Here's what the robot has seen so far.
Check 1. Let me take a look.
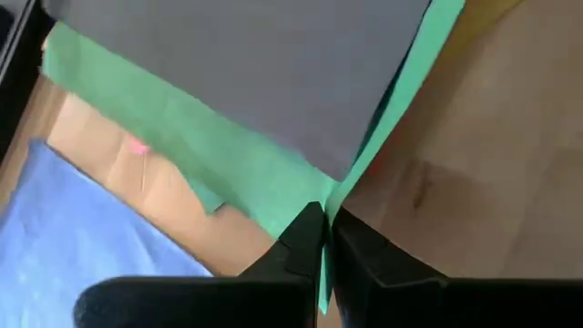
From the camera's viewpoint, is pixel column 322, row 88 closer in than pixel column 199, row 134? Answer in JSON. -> {"answer": true}
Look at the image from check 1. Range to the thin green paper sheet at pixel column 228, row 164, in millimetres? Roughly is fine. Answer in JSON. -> {"answer_mm": 163}
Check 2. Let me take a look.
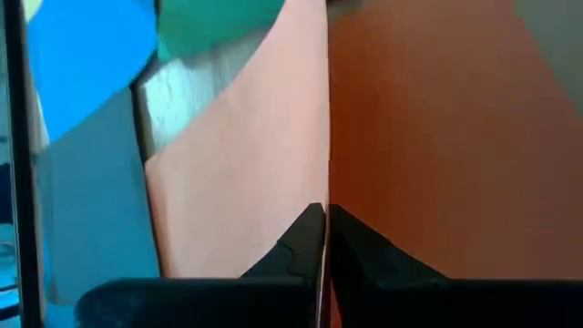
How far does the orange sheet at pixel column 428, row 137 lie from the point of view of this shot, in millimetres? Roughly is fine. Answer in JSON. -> {"answer_mm": 148}
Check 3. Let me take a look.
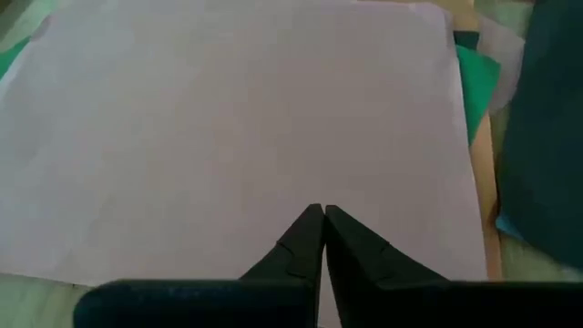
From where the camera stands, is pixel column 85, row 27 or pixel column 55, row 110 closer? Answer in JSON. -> {"answer": "pixel column 55, row 110"}
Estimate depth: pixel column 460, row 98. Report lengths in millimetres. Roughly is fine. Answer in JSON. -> {"answer_mm": 197}
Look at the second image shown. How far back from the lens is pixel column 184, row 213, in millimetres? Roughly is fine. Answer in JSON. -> {"answer_mm": 254}
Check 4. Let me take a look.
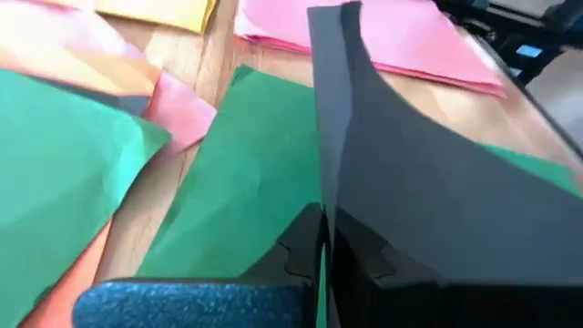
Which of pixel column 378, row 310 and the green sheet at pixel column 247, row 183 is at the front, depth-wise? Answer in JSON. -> {"answer": "pixel column 378, row 310"}
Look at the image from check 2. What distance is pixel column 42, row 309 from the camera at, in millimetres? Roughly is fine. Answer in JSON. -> {"answer_mm": 464}
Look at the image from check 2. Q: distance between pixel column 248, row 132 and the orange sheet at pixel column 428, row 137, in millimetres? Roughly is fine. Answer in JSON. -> {"answer_mm": 120}
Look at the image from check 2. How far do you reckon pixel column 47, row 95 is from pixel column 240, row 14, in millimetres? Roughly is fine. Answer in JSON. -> {"answer_mm": 370}
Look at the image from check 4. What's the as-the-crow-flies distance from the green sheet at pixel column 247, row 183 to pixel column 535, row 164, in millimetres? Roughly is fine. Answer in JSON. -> {"answer_mm": 259}
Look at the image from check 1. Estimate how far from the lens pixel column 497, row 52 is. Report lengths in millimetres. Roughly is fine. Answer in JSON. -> {"answer_mm": 119}
